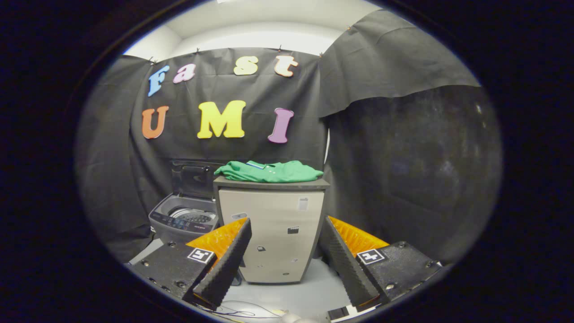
spatial distance the beige cabinet at [273, 233] to the folded green garment at [269, 171]	26.9 cm
viewer distance to the beige cabinet at [273, 233]	46.9 cm
camera depth of the folded green garment at [269, 171]	53.8 cm
closer: the grey top-loading washing machine at [184, 220] or the spot at pixel [263, 59]	The grey top-loading washing machine at [184, 220]
the spot at pixel [407, 130] distance from viewpoint	42.2 cm
closer to camera (the spot at pixel [256, 229] vs the spot at pixel [227, 253])	The spot at pixel [227, 253]
est. distance the spot at pixel [263, 59] to the grey top-loading washing machine at [184, 220]	137.8 cm
lens-to-spot at pixel [258, 82] distance	92.0 cm
